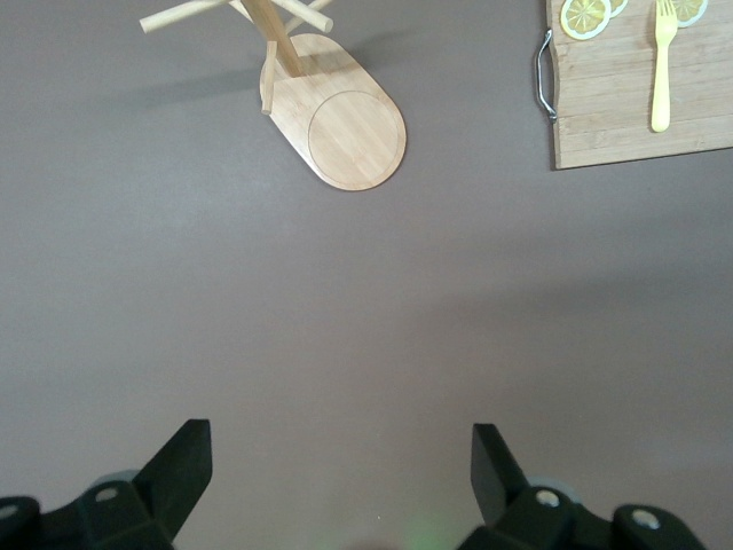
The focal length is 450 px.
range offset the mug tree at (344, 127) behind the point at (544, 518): 48.4cm
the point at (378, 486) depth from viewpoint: 67.2cm
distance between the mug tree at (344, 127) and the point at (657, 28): 41.1cm
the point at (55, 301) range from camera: 62.4cm
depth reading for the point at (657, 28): 55.0cm
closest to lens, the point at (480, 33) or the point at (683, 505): the point at (480, 33)
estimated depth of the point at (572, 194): 60.7cm
